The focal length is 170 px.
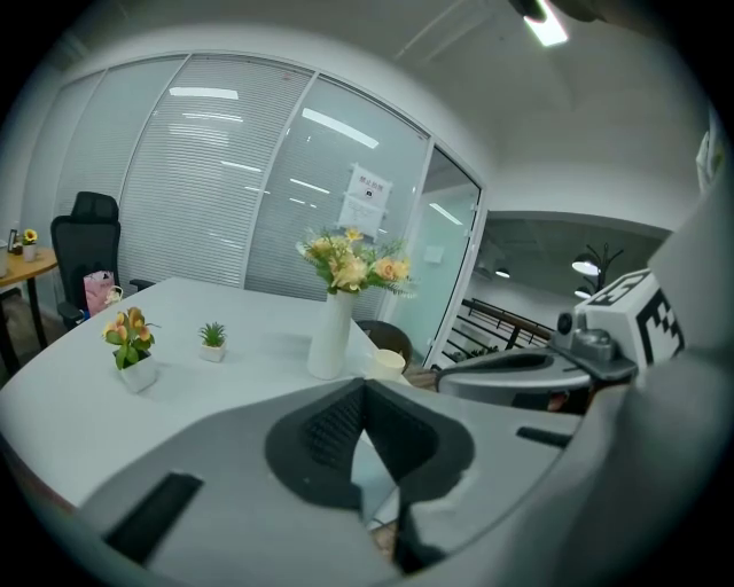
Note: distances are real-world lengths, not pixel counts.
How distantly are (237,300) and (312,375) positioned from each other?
0.537 m

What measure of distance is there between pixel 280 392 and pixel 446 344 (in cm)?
214.7

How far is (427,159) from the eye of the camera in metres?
1.237

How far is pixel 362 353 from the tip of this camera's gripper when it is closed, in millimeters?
496

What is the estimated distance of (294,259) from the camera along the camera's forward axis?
1.079m

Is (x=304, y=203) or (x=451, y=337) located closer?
(x=304, y=203)

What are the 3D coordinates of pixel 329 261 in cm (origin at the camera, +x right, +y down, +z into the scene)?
(-7.2, -6.4, 34.5)

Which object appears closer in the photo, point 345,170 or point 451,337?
point 345,170

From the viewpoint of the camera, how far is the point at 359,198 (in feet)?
3.687

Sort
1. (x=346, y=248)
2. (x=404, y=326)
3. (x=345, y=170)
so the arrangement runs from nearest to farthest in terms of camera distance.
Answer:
1. (x=346, y=248)
2. (x=345, y=170)
3. (x=404, y=326)

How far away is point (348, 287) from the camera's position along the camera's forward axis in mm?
339

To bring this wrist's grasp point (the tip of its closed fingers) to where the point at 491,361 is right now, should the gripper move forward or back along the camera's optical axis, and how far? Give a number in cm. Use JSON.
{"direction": "forward", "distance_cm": 1.9}

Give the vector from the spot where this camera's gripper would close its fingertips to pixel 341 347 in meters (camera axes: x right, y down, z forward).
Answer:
(-0.065, 0.078, 0.290)

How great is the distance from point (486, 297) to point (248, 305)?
171.84 inches

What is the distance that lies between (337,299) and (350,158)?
3.758 feet

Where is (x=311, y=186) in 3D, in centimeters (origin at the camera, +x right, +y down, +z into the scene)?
(-34.4, -69.0, 98.3)

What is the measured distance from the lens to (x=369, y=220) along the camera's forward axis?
1.205m

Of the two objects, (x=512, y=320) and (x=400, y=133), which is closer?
(x=400, y=133)

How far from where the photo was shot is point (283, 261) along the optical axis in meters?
1.056

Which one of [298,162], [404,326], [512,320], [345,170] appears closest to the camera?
[298,162]

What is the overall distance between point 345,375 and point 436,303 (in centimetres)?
183.8

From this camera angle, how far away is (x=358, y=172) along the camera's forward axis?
41.97 inches

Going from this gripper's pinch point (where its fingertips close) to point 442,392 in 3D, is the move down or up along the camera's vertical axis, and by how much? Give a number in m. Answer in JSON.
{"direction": "down", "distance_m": 0.021}

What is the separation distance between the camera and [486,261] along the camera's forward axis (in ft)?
11.608

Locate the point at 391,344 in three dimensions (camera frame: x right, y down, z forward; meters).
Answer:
(0.185, 0.356, 1.160)

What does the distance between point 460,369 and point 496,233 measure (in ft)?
12.564

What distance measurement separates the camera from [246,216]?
872 mm
